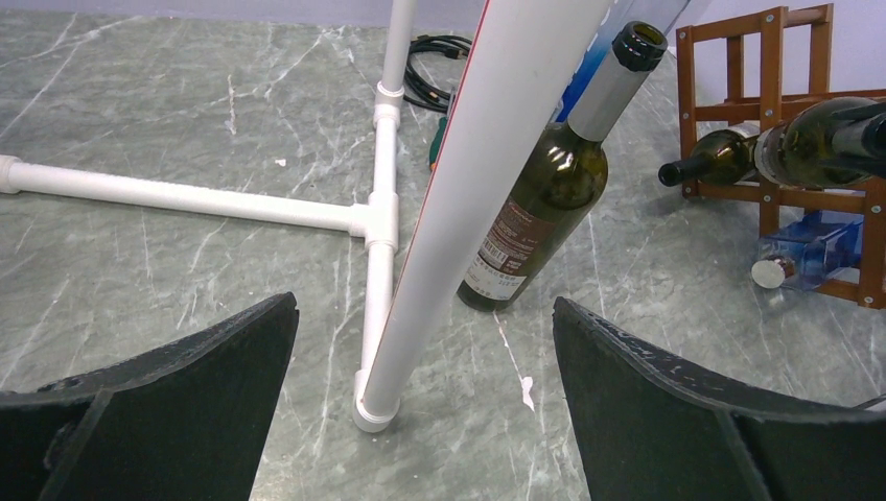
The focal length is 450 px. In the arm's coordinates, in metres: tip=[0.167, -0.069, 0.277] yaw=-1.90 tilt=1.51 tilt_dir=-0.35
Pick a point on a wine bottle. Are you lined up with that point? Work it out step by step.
Wine bottle: pixel (822, 150)
Where the gripper would land, going straight down: (349, 462)
Error right in the image ≈ 0.322 m
Error up in the image ≈ 0.200 m
Image right, in the arm's axes = (cos(yaw), sin(yaw)) = (cos(-1.90), sin(-1.90)) = (-0.323, -0.946)
Image up, in the arm's axes = (-sin(yaw), cos(yaw)) = (0.946, -0.323)
Move = error right · image right + error up · image up = 0.322 · (-0.323, -0.946) + 0.200 · (0.946, -0.323) = (0.085, -0.369) m
New position = tip + move = (0.167, -0.069) + (0.085, -0.369) = (0.252, -0.438) m
Length of the move = √(0.085² + (-0.369)²) = 0.379 m
Lined up (within 0.02 m)? 0.379 ≥ 0.02, so no
